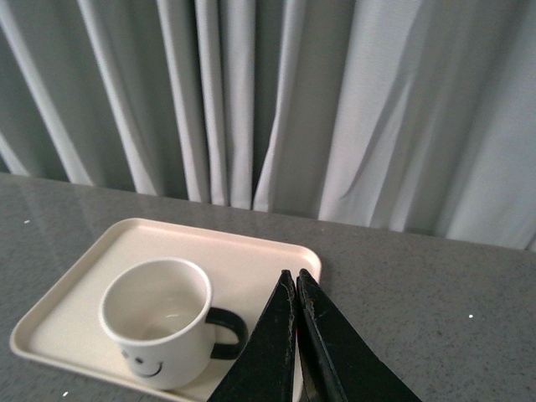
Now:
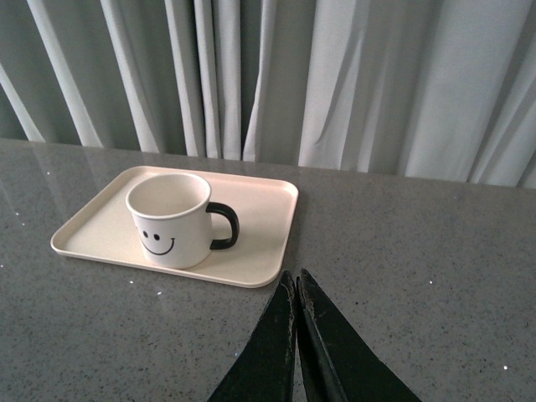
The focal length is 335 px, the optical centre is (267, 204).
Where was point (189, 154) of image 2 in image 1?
[191, 199]
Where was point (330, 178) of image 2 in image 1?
[358, 239]
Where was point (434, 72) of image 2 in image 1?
[498, 124]
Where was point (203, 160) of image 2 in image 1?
[206, 208]
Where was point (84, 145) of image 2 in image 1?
[72, 182]
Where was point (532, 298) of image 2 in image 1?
out of view
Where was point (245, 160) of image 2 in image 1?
[256, 210]
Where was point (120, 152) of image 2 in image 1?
[111, 194]
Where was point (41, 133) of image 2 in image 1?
[25, 167]
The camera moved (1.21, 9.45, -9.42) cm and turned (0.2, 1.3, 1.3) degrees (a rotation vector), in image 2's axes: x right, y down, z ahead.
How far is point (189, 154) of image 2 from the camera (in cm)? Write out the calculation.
In image 1: (191, 199)
Lens distortion: small
Corrected for the turn = (191, 199) rotated by (-0.2, -1.3, -1.3) degrees = (183, 202)
Parallax in y = 202 - 154 = 48 px
Pixels from centre = 202 - 204 = -2 px
Depth = (focal length × move down - pixels from centre × move ahead) / parallax = (335 × 9.45 - (-2) × (-9.42)) / 48 = (3165.75 - 18.84) / 48 = 3146.91 / 48 = 65.6 cm
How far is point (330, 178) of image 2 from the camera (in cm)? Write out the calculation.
In image 1: (358, 239)
Lens distortion: small
Corrected for the turn = (358, 239) rotated by (-0.2, -1.3, -1.3) degrees = (351, 238)
Parallax in y = 238 - 178 = 60 px
Pixels from centre = 238 - 204 = 34 px
Depth = (focal length × move down - pixels from centre × move ahead) / parallax = (335 × 9.45 - 34 × (-9.42)) / 60 = (3165.75 - (-320.28)) / 60 = 3486.03 / 60 = 58.1 cm
